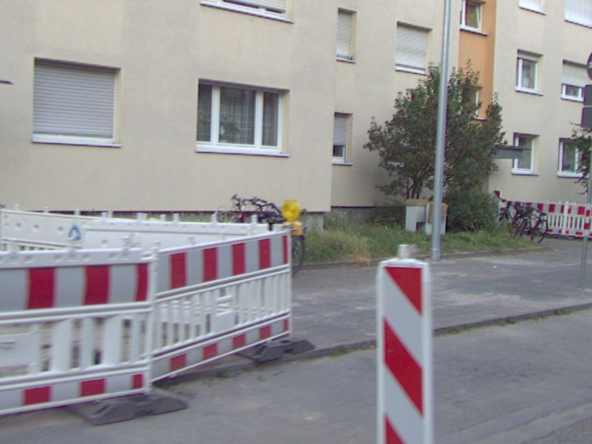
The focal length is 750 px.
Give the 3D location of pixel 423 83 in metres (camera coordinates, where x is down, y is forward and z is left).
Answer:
(-3.49, 20.32, -3.23)

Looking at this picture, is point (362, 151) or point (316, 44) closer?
point (316, 44)

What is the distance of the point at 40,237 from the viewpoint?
308 inches

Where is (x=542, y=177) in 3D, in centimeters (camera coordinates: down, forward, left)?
(-152, 2851, -850)

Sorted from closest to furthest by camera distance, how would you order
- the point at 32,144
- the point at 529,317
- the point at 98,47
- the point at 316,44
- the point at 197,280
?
1. the point at 197,280
2. the point at 529,317
3. the point at 32,144
4. the point at 98,47
5. the point at 316,44

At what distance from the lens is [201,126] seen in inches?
593

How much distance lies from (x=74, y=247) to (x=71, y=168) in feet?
17.0

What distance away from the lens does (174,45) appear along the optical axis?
45.7ft

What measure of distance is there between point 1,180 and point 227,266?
716 centimetres

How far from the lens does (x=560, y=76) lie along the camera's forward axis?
95.2 ft

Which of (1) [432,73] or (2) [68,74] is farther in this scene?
(1) [432,73]

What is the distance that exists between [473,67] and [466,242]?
5.87 metres

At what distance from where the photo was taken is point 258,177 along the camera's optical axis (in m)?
15.6

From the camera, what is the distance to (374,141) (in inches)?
811

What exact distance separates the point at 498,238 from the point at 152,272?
48.3 feet

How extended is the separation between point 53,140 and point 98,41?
194cm

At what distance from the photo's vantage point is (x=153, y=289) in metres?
4.96

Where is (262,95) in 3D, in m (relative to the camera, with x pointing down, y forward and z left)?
(-2.57, 15.86, 0.72)

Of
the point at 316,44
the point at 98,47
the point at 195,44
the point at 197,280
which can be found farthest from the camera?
the point at 316,44

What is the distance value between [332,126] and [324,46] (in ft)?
5.57

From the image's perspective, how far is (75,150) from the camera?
12601 millimetres

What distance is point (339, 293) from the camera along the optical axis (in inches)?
406

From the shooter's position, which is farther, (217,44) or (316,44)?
(316,44)
